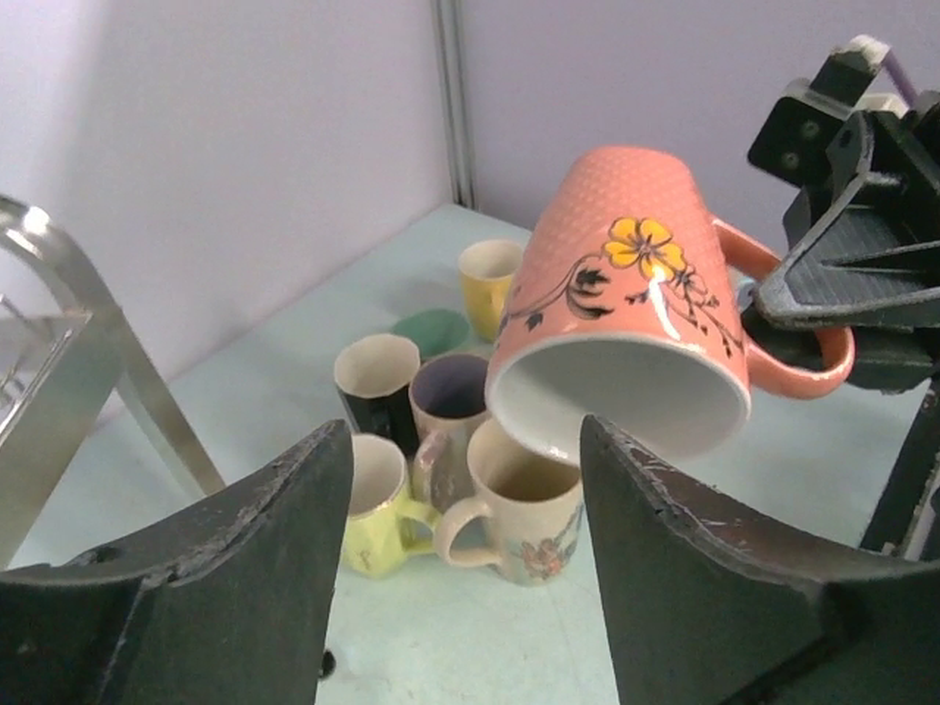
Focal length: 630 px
Would the beige patterned cup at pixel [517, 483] need a longer hook than the orange mug to pull it in to the camera?
yes
Suppose the gripper picks items starting from the bottom of the frame and working up. Which of the beige patterned cup or the orange mug does it pick first?
the beige patterned cup
Picture a shutter sliding up over the image from the bottom. Which gets covered first: the beige patterned cup or the orange mug?
the beige patterned cup
Using a camera frame where z increases straight out from the lens, is the z value of the orange mug larger than that of the beige patterned cup?
no
After a horizontal flip of this photo, the beige patterned cup would be on which side of the gripper: right or left?
left
